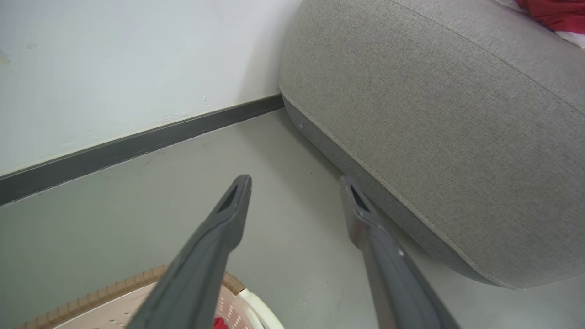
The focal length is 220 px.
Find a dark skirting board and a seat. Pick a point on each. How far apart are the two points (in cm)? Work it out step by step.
Dark skirting board: pixel (136, 146), depth ≈ 40.4 cm
Seat: pixel (433, 114), depth ≈ 27.3 cm
Gap in the image plane ≈ 47.0 cm
Depth gap = 40.4 - 27.3 = 13.1 cm
Total distance = sqrt(gap in the image plane^2 + depth gap^2) = sqrt(47.0^2 + 13.1^2) = 48.8 cm
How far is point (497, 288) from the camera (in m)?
0.447
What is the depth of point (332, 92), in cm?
36.6
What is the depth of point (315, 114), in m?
0.413
